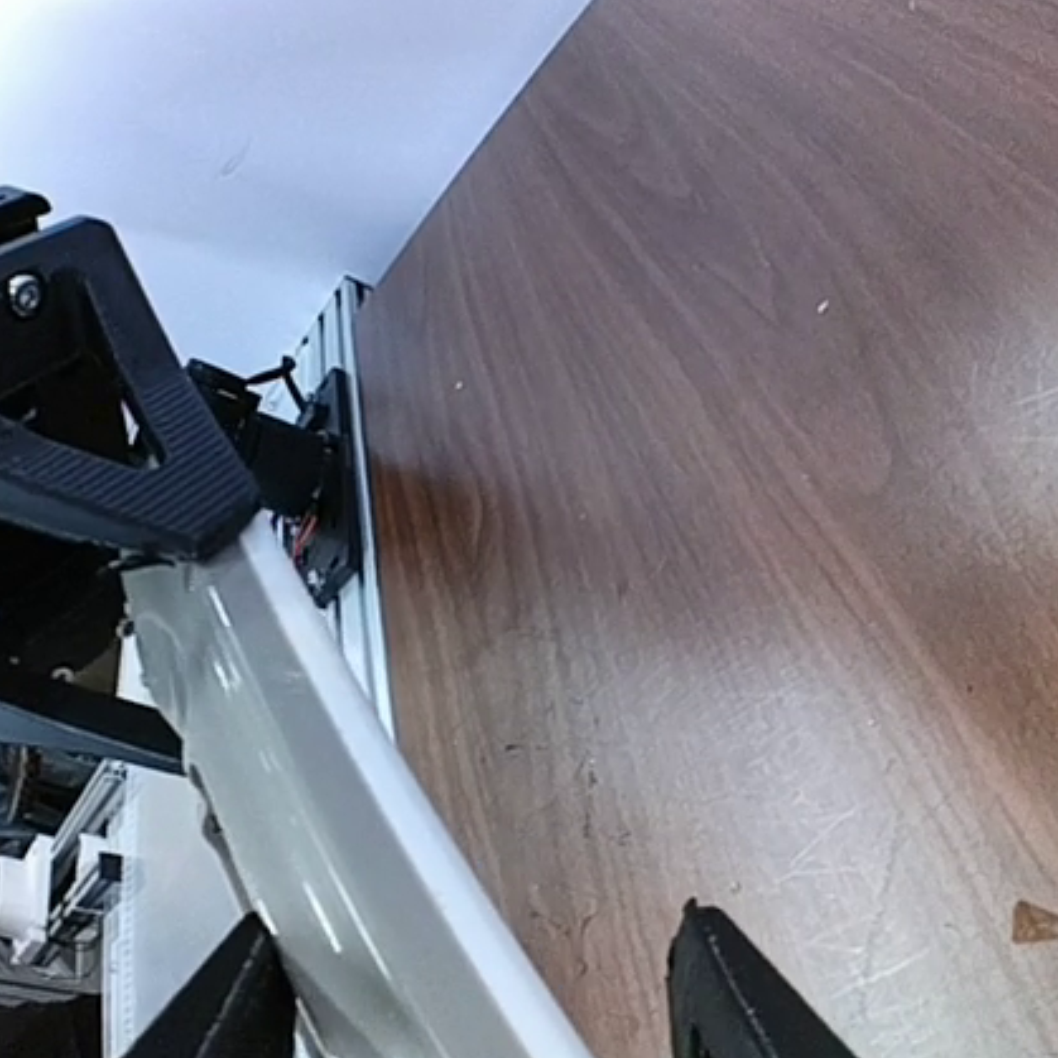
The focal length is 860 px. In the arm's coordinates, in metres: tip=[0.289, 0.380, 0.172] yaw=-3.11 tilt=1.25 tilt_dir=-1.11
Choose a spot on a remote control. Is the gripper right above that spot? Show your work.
Remote control: at (334, 859)
Where the gripper would land: (981, 935)
Error right in the picture ≈ 0.007 m, after correcting for the viewing angle (in raw pixels, the point is left of the landing spot)
Error up in the picture ≈ 0.009 m
Picture right, in the arm's axes = (cos(yaw), sin(yaw)) = (cos(-3.11), sin(-3.11)) = (-1.000, -0.032)
Picture up, in the arm's axes = (-sin(yaw), cos(yaw)) = (0.032, -1.000)
Move = error right × picture right + error up × picture up = 0.007 × (-1.000, -0.032) + 0.009 × (0.032, -1.000) = (-0.007, -0.009) m
Target = tip + move = (0.289, 0.380) + (-0.007, -0.009) = (0.282, 0.371) m
Length of the move = √((-0.007)² + (-0.009)²) = 0.011 m
Lined up (within 0.02 m)? 0.011 < 0.02, so yes
